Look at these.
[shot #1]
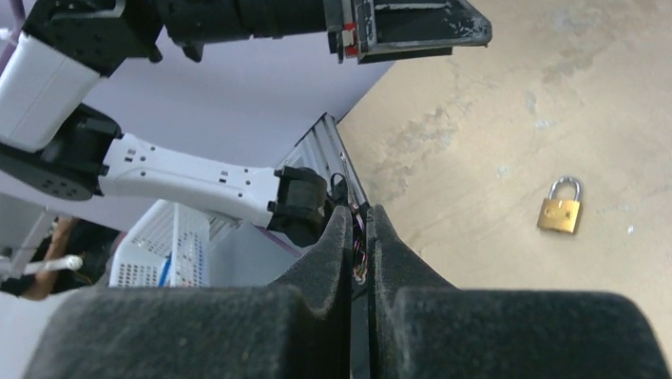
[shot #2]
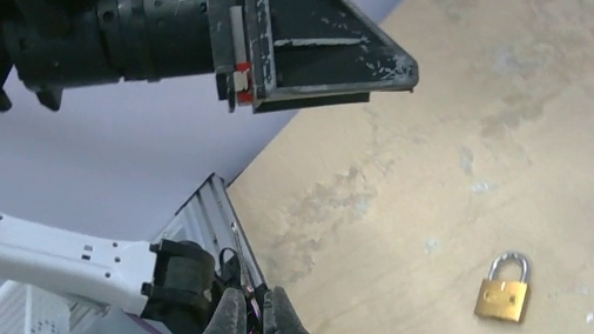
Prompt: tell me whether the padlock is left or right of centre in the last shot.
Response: Right.

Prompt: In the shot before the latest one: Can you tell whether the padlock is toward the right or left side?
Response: Right.

